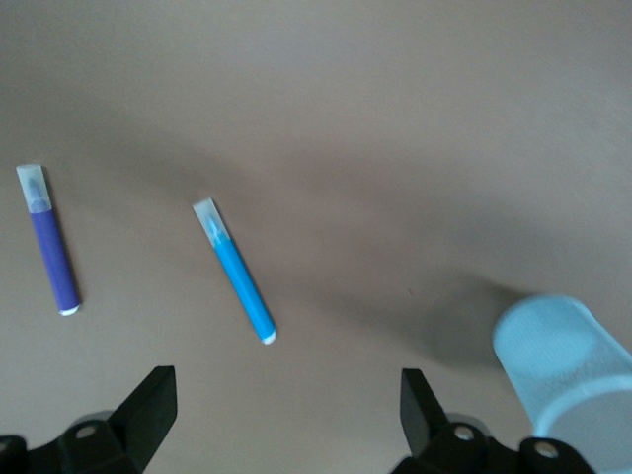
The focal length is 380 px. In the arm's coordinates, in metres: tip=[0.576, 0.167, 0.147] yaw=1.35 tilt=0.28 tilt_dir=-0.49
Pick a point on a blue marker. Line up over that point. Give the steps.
Blue marker: pixel (207, 212)
Going straight down, the gripper lands at: (317, 242)
Gap right in the picture ≈ -0.084 m
Gap up in the picture ≈ 0.024 m
Picture right, in the arm's axes = (cos(yaw), sin(yaw)) = (cos(1.35), sin(1.35)) = (0.219, 0.976)
Picture up, in the arm's axes = (-sin(yaw), cos(yaw)) = (-0.976, 0.219)
Move = gap right × picture right + gap up × picture up = -0.084 × (0.219, 0.976) + 0.024 × (-0.976, 0.219) = (-0.042, -0.077) m
Goal = tip + move = (0.576, 0.167) + (-0.042, -0.077) = (0.534, 0.090) m
Length of the move = √((-0.042)² + (-0.077)²) = 0.088 m
Lined up before the move (within 0.02 m)? 0.088 ≥ 0.02, so no
